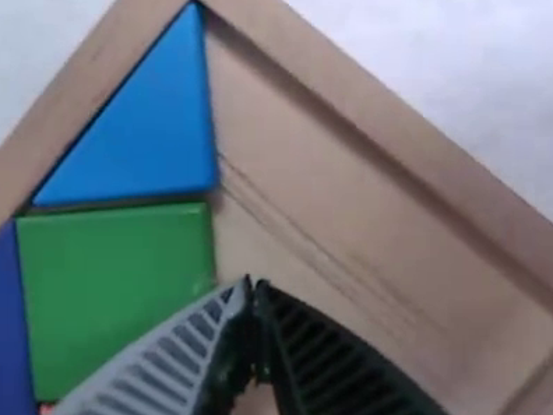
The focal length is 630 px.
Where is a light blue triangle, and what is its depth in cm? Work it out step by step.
Pixel: (144, 126)
Endpoints: (110, 100), (214, 183)
Apparent size = √((214 − 110)² + (183 − 100)²) = 133 px
Actual size ≈ 2.7 cm
Depth = focal length × actual size / apparent size = 630 × 2.7 / 133 = 12.8 cm
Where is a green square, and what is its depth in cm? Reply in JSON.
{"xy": [115, 280], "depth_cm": 12.8}
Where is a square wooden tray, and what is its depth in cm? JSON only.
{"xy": [401, 155], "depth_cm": 12.7}
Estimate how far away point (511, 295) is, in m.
0.131
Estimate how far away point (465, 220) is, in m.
0.130
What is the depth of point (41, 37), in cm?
13.0
